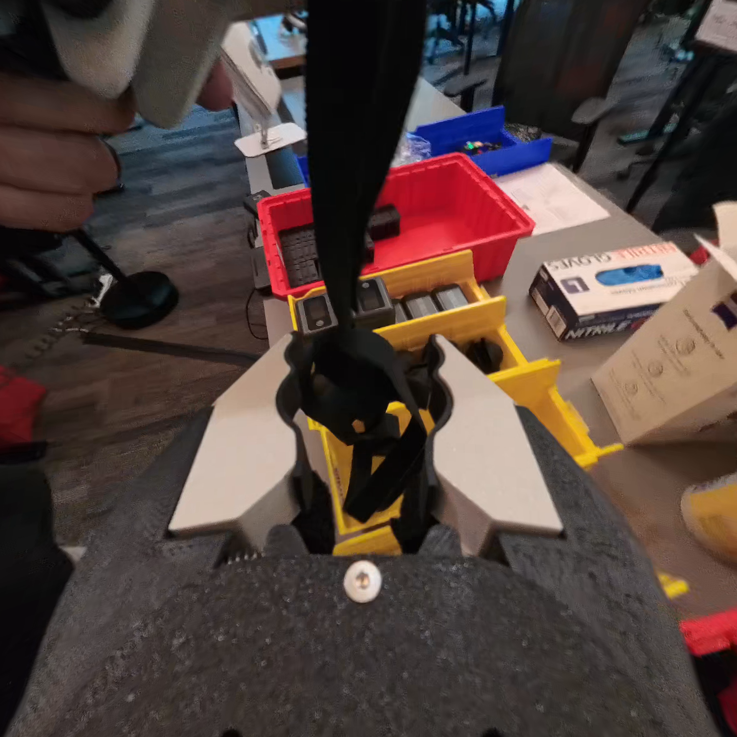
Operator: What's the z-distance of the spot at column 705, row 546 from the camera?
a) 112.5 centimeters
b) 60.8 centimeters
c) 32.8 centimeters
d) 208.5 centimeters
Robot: c)
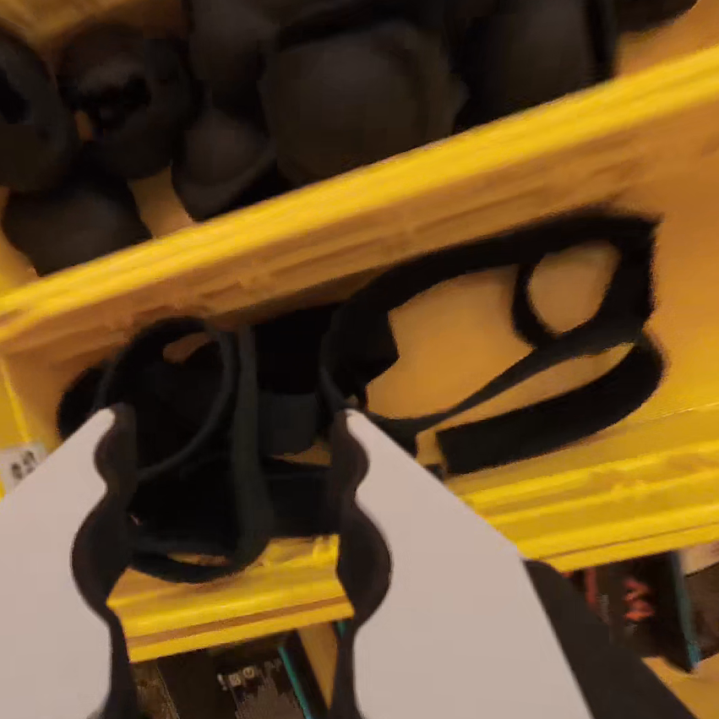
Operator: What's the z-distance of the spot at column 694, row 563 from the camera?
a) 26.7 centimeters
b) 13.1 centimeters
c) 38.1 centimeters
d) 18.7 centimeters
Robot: a)
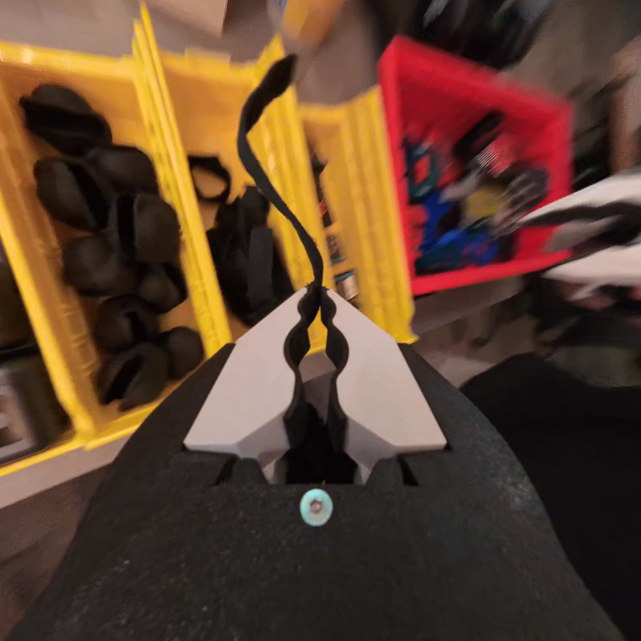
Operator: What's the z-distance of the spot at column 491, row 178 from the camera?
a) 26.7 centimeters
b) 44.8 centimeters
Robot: b)
